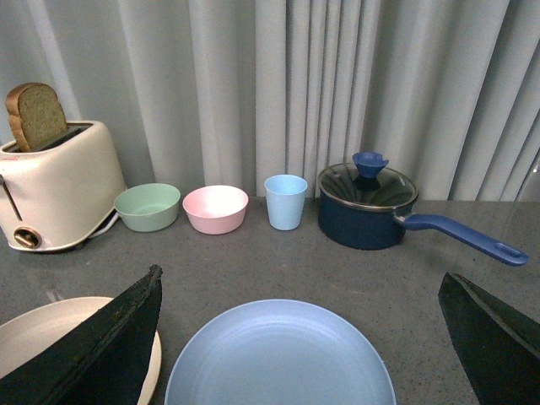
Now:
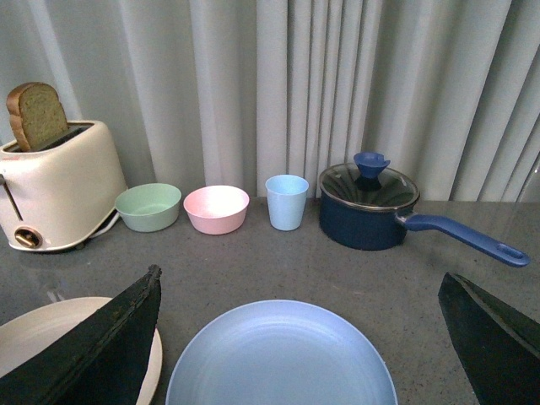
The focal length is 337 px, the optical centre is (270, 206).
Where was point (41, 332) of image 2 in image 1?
[40, 332]
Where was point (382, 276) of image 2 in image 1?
[381, 275]
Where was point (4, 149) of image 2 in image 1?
[3, 150]
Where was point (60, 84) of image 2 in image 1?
[59, 85]
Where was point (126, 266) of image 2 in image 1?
[125, 266]
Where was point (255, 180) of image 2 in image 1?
[254, 180]
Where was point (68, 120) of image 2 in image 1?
[68, 120]
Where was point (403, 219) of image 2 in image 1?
[402, 219]
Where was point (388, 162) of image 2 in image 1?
[387, 162]
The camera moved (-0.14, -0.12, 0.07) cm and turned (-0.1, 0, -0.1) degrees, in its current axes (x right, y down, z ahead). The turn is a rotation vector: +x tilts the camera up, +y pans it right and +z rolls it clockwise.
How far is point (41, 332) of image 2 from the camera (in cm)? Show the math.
Match in image 1: (40, 332)
Lens distortion: small
Corrected for the turn = (40, 332) rotated by (0.1, 0, 0.1) degrees = (40, 331)
Parallax in x = 40 − 41 = -1 px, too small to triangulate
Depth ≈ 39.7 cm
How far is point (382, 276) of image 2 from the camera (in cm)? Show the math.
Match in image 1: (381, 275)
Lens distortion: small
Corrected for the turn = (381, 275) rotated by (0.1, 0, 0.1) degrees = (381, 275)
Parallax in x = 381 − 382 = -1 px, too small to triangulate
Depth ≈ 50.8 cm
